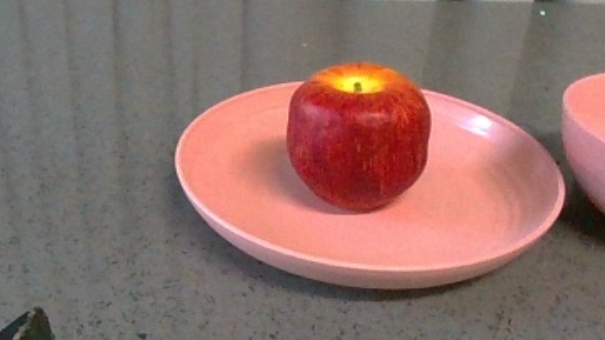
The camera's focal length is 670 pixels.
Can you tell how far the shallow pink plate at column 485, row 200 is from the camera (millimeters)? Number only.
348

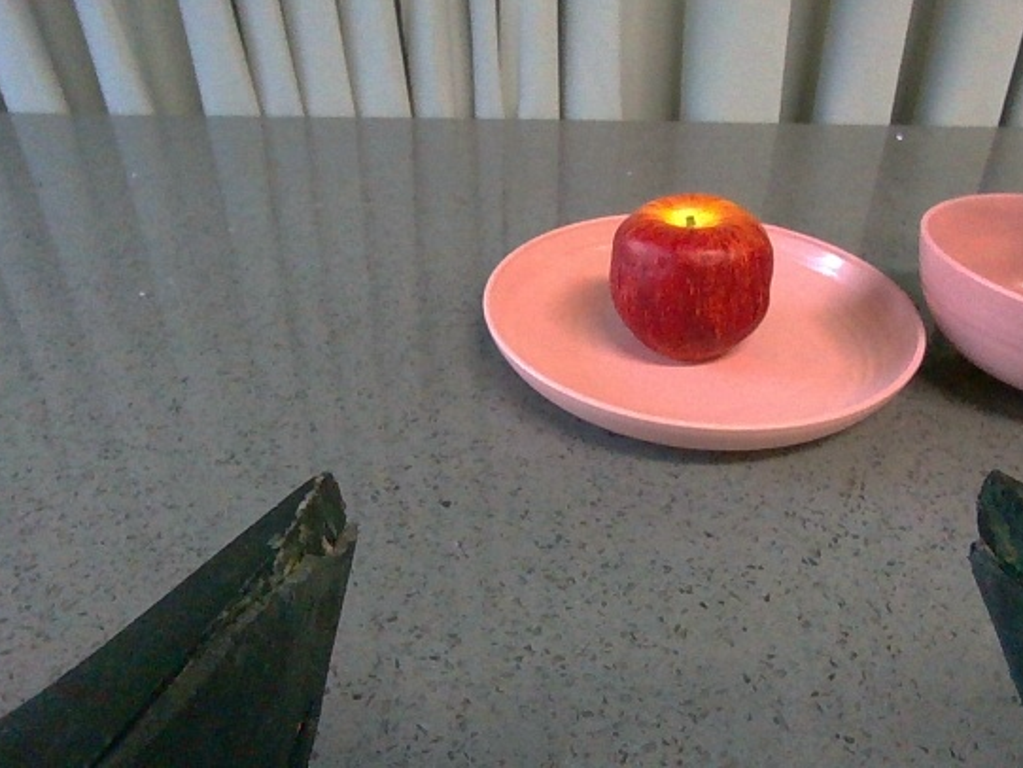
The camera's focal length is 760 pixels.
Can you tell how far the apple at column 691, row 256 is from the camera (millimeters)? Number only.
302

